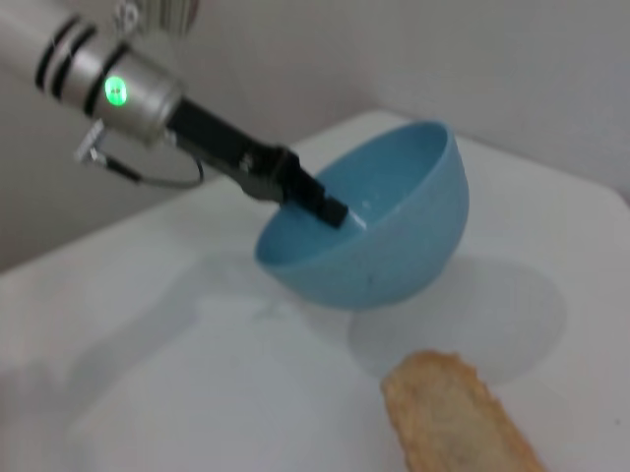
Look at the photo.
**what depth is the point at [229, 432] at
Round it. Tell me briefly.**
It's roughly 42 centimeters from the lens.

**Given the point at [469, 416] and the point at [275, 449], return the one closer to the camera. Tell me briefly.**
The point at [469, 416] is nearer the lens.

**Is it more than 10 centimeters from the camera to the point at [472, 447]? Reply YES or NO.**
YES

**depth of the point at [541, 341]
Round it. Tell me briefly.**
Looks like 42 centimeters.

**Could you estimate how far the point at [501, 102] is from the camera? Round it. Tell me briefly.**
Close to 64 centimeters.

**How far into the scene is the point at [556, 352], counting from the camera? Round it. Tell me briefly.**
Roughly 41 centimeters.

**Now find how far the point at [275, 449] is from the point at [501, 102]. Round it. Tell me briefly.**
Approximately 43 centimeters.

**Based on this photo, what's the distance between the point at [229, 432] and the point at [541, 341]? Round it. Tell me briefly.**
My estimate is 23 centimeters.

